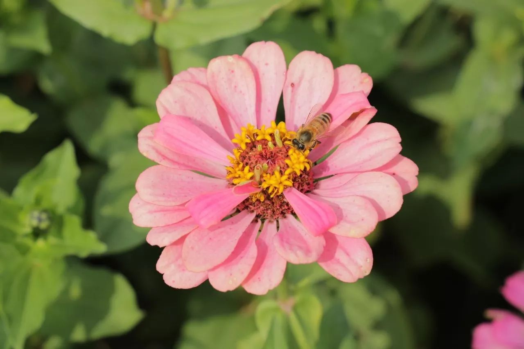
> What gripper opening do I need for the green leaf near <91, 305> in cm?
3 centimetres
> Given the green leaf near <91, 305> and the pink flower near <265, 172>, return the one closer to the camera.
the pink flower
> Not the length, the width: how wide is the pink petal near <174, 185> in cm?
1 centimetre
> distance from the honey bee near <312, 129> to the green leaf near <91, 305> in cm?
10 centimetres
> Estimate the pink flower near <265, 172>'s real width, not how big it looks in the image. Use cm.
7 centimetres
